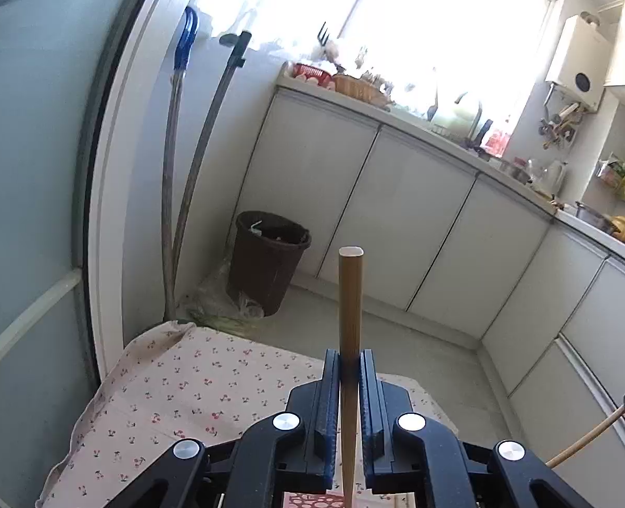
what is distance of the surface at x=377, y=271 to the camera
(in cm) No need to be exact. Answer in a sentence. In camera coordinates, the surface at x=377, y=271 has a depth of 126 cm.
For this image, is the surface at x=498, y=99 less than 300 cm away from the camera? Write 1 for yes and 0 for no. 1
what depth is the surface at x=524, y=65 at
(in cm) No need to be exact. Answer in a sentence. The surface at x=524, y=65 lies at roughly 132 cm from the camera.
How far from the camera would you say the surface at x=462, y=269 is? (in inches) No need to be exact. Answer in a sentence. From the lens, the surface at x=462, y=269 is about 47 in away.
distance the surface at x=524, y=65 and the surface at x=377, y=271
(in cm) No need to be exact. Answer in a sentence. From the surface at x=524, y=65 to the surface at x=377, y=271 it is 151 cm.
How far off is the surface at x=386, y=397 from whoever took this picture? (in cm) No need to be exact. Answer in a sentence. The camera sees the surface at x=386, y=397 at a depth of 9 cm.
